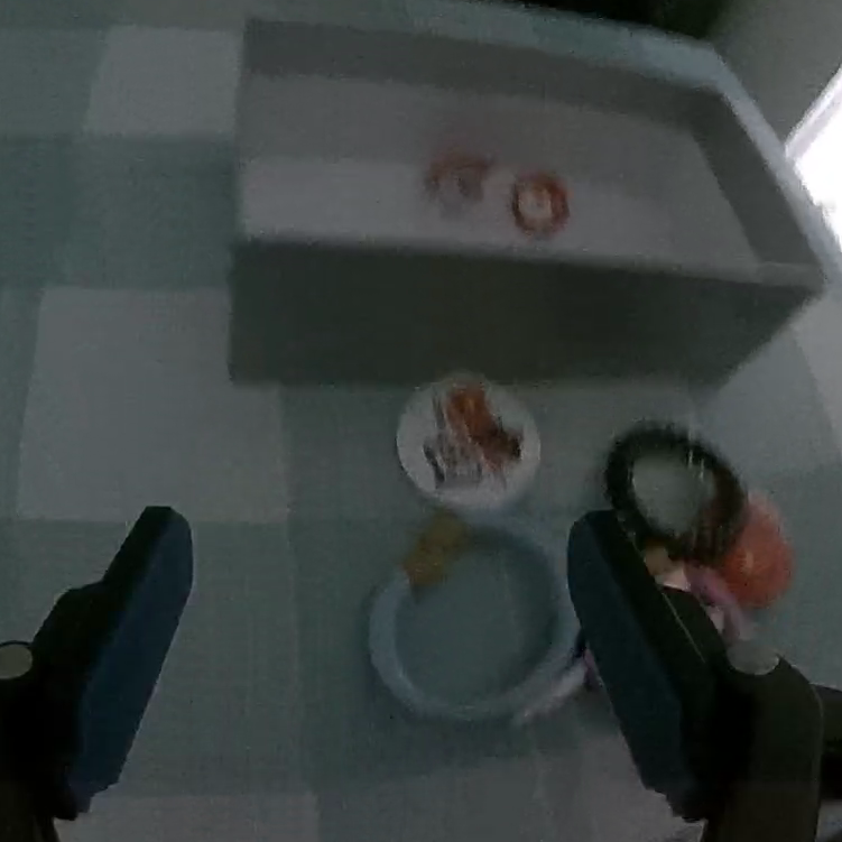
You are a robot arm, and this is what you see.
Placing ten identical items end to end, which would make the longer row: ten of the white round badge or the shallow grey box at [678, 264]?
The shallow grey box.
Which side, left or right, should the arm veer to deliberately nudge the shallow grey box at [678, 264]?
Right.
